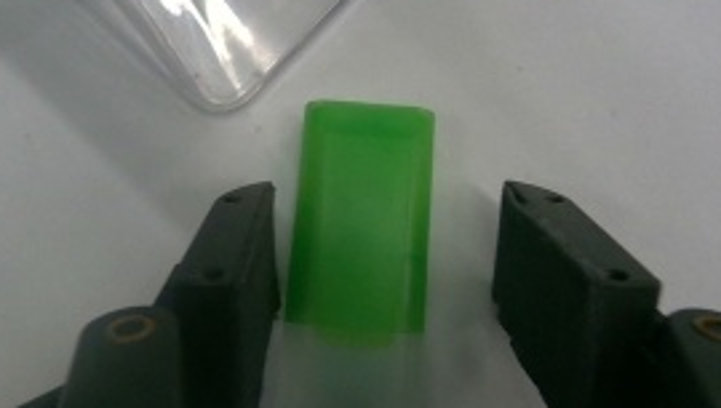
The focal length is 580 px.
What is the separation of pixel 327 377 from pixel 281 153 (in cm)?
4.4

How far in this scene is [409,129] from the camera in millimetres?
101

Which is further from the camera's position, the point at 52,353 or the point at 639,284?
the point at 52,353

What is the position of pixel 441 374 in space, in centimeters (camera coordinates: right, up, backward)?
(1.5, -3.1, -10.8)

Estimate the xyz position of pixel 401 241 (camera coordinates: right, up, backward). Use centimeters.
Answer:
(0.7, -0.6, -9.8)

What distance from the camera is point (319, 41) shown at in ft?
0.384

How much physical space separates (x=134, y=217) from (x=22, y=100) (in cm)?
3.4

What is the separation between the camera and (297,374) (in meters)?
0.095

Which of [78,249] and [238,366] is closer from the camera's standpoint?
[238,366]

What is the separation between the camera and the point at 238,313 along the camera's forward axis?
0.069m

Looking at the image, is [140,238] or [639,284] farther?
[140,238]

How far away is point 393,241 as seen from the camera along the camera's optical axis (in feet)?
0.320

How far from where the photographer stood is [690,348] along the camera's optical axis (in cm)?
6.4

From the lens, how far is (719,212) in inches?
4.50

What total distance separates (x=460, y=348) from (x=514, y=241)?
0.030 m

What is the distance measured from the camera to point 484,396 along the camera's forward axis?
0.107 m

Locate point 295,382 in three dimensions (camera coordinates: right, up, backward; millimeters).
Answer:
(-11, -29, -95)

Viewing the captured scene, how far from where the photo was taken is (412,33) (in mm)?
118

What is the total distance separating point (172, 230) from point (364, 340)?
43 millimetres

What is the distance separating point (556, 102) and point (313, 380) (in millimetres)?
71
